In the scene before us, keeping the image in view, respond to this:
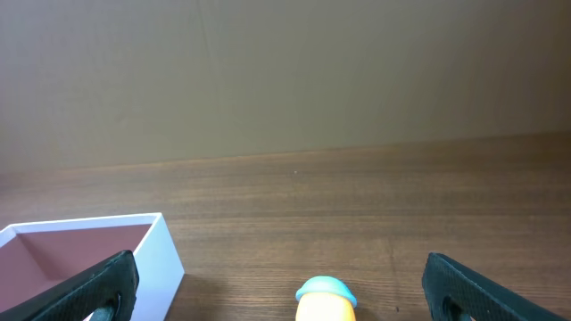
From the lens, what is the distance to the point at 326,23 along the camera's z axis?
1.682 ft

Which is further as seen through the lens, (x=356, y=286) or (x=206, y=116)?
(x=206, y=116)

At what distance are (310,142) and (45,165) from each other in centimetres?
67.6

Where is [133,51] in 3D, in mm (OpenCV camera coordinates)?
(-297, -215, 570)

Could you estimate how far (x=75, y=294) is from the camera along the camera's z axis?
6.7 centimetres

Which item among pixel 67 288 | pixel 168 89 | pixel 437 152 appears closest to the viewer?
pixel 67 288

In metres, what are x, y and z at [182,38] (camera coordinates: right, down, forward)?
(-0.192, -0.230, 0.549)

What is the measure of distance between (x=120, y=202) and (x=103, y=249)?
0.225m

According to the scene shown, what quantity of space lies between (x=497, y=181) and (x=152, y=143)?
675 mm

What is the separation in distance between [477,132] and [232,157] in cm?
51.5

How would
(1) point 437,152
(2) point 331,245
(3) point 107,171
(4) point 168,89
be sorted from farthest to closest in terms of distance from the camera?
1. (3) point 107,171
2. (4) point 168,89
3. (1) point 437,152
4. (2) point 331,245

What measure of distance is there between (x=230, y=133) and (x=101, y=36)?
313 millimetres

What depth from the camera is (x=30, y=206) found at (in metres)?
0.567

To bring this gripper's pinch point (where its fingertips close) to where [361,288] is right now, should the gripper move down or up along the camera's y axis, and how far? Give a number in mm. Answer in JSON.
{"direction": "down", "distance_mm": 101}

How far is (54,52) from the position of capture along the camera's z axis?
0.588m

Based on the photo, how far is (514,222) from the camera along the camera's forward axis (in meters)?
0.360

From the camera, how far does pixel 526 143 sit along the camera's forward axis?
0.537 meters

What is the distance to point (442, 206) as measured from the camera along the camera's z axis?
40.7 cm

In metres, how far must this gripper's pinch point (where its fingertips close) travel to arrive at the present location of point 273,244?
0.296

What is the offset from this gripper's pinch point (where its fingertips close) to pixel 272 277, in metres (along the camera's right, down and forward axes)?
(-0.012, 0.101, 0.236)

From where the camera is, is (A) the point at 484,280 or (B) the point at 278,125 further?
(B) the point at 278,125

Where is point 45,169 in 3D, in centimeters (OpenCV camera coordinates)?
(-61.0, 2.7, 73.8)

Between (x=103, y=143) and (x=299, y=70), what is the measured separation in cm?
49.0

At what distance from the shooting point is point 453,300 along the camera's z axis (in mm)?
80

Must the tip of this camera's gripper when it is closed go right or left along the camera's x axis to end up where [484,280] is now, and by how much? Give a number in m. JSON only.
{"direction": "right", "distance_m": 0.051}

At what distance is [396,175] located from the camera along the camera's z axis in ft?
1.629

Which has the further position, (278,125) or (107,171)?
(107,171)
